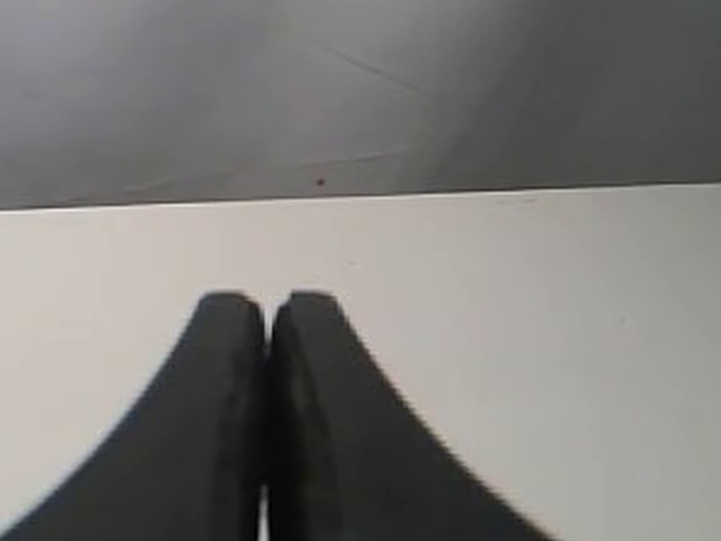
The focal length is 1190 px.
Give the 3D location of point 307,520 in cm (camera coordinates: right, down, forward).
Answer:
(-0.4, 1.6, 8.3)

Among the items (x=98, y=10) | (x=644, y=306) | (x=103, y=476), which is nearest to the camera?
(x=103, y=476)

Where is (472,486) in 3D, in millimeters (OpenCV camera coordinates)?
(7, 14, 83)

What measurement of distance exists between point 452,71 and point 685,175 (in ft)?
0.741

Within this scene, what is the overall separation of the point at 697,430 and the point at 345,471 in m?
0.463

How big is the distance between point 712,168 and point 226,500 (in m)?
1.010

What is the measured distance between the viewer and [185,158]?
0.966 meters

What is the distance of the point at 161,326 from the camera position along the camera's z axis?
23.14 inches

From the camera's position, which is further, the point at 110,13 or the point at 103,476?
the point at 110,13

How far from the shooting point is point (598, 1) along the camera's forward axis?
0.952m

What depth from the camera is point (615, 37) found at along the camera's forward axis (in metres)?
0.969

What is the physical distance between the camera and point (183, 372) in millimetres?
98

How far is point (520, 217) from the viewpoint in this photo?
0.702m

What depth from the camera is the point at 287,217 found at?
69.8 cm

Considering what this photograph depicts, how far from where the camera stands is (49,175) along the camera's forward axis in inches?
37.63

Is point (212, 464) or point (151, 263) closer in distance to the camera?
point (212, 464)

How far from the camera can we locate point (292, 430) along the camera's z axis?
95 millimetres

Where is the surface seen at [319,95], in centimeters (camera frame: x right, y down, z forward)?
(-3.2, -14.0, 95.6)

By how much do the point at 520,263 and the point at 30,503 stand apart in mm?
294

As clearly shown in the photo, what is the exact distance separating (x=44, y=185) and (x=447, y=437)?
1.803ft

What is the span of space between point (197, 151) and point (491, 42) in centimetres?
25.3

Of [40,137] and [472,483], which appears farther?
[40,137]

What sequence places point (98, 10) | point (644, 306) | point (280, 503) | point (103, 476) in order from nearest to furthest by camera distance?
point (103, 476), point (280, 503), point (644, 306), point (98, 10)
